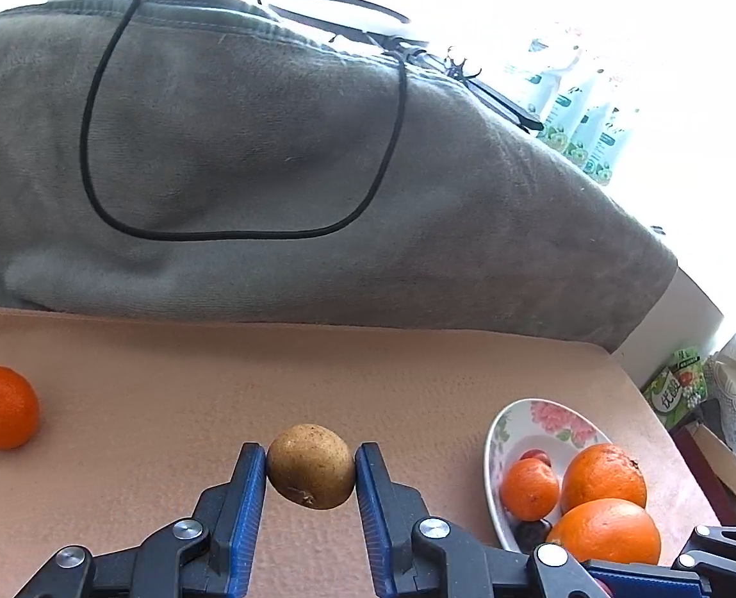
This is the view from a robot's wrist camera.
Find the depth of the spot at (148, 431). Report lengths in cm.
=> 17.1 cm.
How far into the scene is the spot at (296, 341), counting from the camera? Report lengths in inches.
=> 10.3 in.
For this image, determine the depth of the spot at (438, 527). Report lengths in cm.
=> 7.5 cm.
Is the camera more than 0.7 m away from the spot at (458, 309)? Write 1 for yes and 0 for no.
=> 0
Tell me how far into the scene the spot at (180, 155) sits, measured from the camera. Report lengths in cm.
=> 17.0 cm.
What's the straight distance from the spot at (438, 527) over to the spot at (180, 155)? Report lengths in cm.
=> 18.8 cm.
